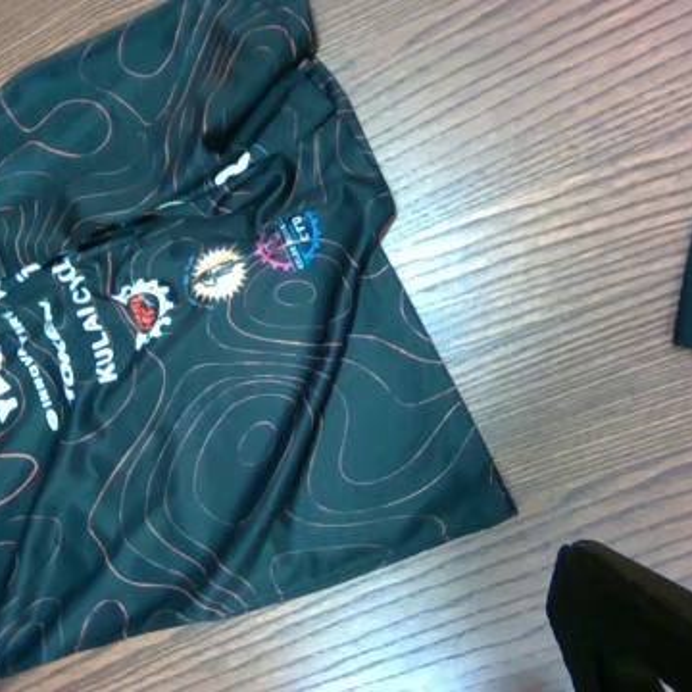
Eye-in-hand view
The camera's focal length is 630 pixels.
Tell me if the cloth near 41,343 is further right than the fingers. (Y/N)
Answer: N
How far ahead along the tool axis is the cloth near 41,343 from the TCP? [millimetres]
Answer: 315
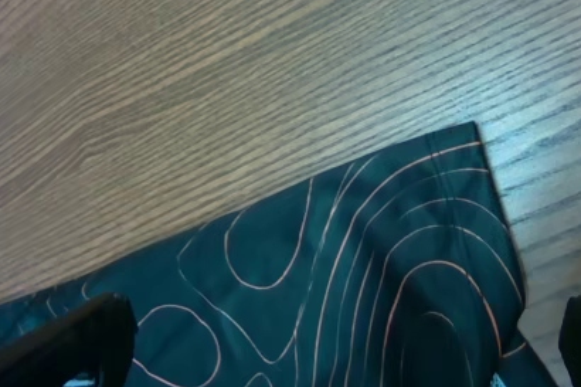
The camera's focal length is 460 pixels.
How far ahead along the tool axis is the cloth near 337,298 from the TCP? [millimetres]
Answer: 85
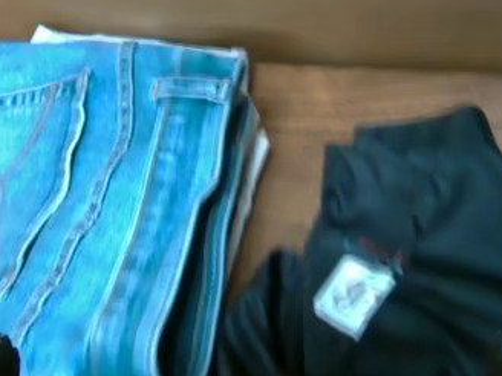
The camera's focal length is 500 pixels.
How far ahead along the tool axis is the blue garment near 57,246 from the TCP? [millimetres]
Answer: 155
